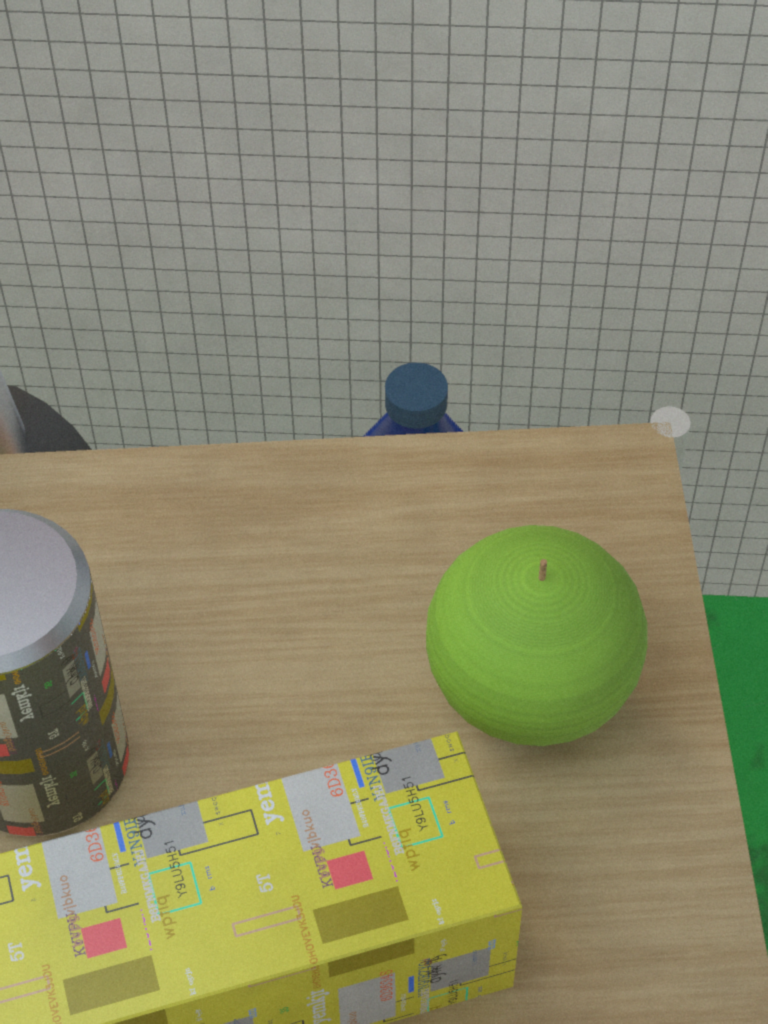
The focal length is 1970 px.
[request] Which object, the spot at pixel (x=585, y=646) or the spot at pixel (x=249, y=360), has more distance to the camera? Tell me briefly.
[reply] The more distant is the spot at pixel (x=249, y=360).
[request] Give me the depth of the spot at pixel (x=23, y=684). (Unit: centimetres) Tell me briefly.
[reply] 63.9cm from the camera.
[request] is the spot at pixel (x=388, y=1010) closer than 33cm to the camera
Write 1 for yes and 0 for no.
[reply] 0
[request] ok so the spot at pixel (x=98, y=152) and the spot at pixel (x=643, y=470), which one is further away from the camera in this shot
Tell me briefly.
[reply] The spot at pixel (x=98, y=152), I'd say.
